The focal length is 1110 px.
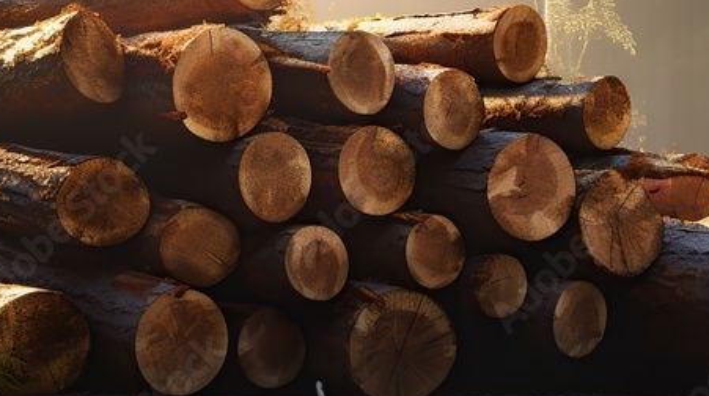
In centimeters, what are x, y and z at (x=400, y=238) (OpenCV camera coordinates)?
(24, 22, 611)

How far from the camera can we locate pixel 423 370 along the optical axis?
629cm

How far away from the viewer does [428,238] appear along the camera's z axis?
6185 millimetres

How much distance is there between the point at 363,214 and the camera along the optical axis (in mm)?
6250

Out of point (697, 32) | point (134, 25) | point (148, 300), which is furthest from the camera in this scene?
point (697, 32)

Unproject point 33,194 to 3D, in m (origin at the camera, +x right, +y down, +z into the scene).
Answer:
(-1.70, -0.02, 5.74)

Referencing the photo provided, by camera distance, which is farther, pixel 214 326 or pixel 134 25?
pixel 134 25

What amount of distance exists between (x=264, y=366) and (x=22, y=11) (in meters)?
3.39

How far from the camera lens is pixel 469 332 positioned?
259 inches

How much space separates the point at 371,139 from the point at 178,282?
1314 millimetres

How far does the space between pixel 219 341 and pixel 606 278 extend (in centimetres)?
225

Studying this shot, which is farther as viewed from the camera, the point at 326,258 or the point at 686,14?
the point at 686,14

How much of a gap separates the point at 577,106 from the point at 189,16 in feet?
7.95

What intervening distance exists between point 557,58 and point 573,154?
1526 centimetres

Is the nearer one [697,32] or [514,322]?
[514,322]

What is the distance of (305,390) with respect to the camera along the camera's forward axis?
6323 mm

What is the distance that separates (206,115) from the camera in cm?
588

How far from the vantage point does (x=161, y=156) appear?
251 inches

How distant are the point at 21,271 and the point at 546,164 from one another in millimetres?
3006

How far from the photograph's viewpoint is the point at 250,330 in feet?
20.1

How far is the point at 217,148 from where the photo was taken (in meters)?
6.08

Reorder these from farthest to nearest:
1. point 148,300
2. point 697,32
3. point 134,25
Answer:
1. point 697,32
2. point 134,25
3. point 148,300

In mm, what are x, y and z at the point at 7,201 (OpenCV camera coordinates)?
(-1907, 27, 5913)
